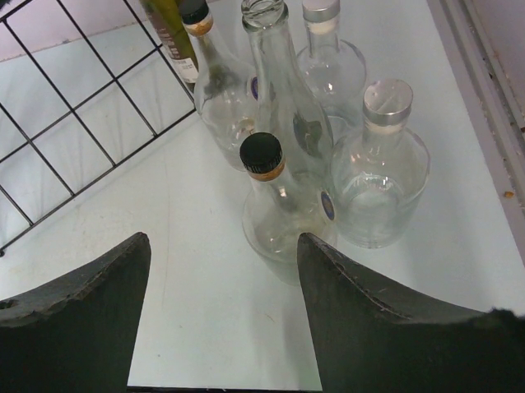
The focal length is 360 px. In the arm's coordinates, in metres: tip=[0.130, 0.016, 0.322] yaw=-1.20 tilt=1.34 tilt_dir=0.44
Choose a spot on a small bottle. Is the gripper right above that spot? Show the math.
Small bottle: at (289, 210)
Where the gripper would land: (304, 320)
Gap right in the image ≈ 0.013 m (measured in the arm's xy plane; from this camera angle, the point appears left of the landing spot)
Gap up in the image ≈ 0.067 m
Image right, in the arm's axes = (cos(yaw), sin(yaw)) = (cos(-1.20), sin(-1.20)) = (0.362, -0.932)
Image up, in the arm's axes = (-sin(yaw), cos(yaw)) = (0.932, 0.362)
Move = gap right * image right + gap up * image up = 0.013 * (0.362, -0.932) + 0.067 * (0.932, 0.362) = (0.067, 0.012) m
New position = tip + move = (0.130, 0.016) + (0.067, 0.012) = (0.197, 0.028) m
Length of the move = sqrt(0.067^2 + 0.012^2) = 0.068 m
Lined up (within 0.02 m)? 0.068 >= 0.02, so no
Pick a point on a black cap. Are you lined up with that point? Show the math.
Black cap: at (260, 148)
Where the gripper would land: (304, 320)
Gap right in the image ≈ 0.006 m (measured in the arm's xy plane; from this camera angle, the point appears left of the landing spot)
Gap up in the image ≈ 0.082 m
Image right, in the arm's axes = (cos(yaw), sin(yaw)) = (cos(-1.20), sin(-1.20)) = (0.362, -0.932)
Image up, in the arm's axes = (-sin(yaw), cos(yaw)) = (0.932, 0.362)
Move = gap right * image right + gap up * image up = 0.006 * (0.362, -0.932) + 0.082 * (0.932, 0.362) = (0.079, 0.024) m
New position = tip + move = (0.130, 0.016) + (0.079, 0.024) = (0.209, 0.040) m
Length of the move = sqrt(0.079^2 + 0.024^2) = 0.083 m
Lined up (within 0.02 m)? 0.083 >= 0.02, so no
